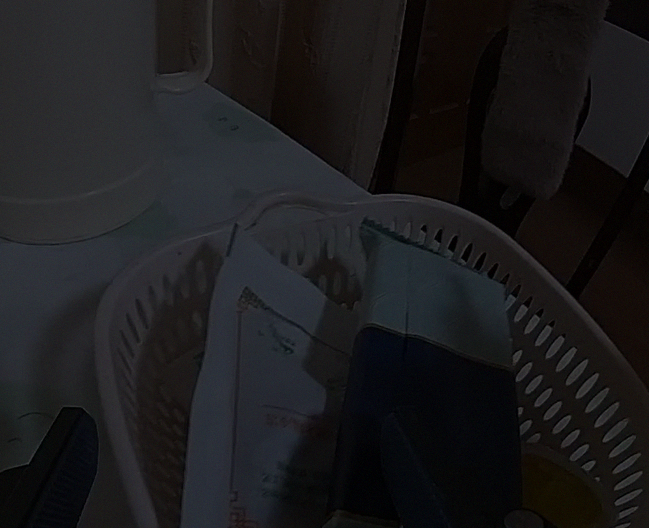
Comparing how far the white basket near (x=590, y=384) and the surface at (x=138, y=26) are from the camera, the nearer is the white basket near (x=590, y=384).
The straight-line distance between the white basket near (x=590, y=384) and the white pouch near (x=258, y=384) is 125 mm.
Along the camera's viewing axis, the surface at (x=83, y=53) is 221 mm out.
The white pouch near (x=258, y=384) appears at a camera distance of 137 mm.
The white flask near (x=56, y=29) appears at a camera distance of 207 mm.
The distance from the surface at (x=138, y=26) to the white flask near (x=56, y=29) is 45 mm.
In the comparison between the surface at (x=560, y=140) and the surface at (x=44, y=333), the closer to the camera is the surface at (x=44, y=333).
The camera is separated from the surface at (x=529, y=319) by 204 mm.
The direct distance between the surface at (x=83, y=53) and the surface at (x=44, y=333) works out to 134 mm.
